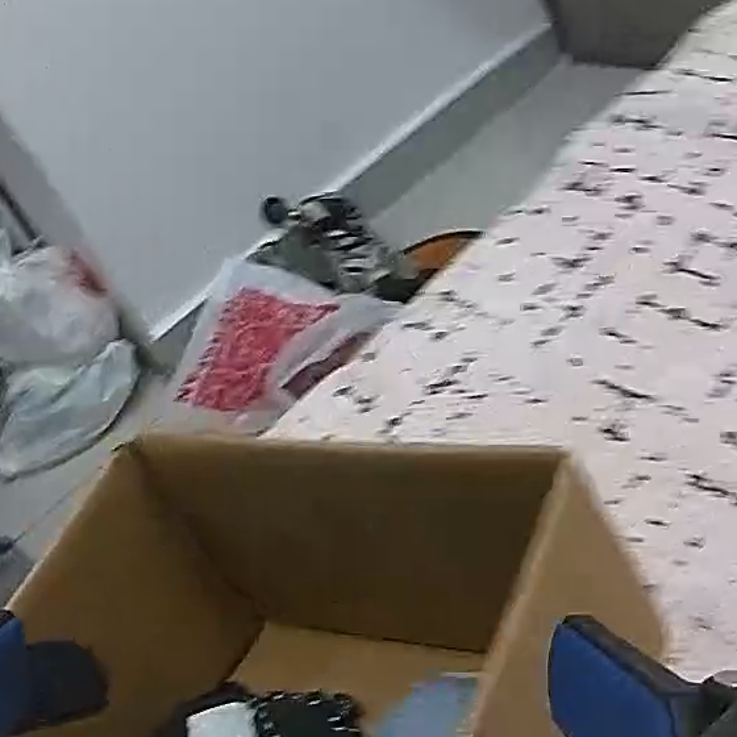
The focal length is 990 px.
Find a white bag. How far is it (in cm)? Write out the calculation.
Location: (41, 308)
Endpoints: (45, 248), (45, 363)
Span in the image = 363 - 248 = 115 px
True span: about 16.3 cm
Depth = focal length * true span / span in the image = 990 * 16.3 / 115 = 140.3 cm
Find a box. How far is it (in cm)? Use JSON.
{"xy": [370, 569], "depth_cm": 28.0}
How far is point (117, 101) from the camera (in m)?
1.272
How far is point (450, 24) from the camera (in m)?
1.509
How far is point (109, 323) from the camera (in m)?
1.374
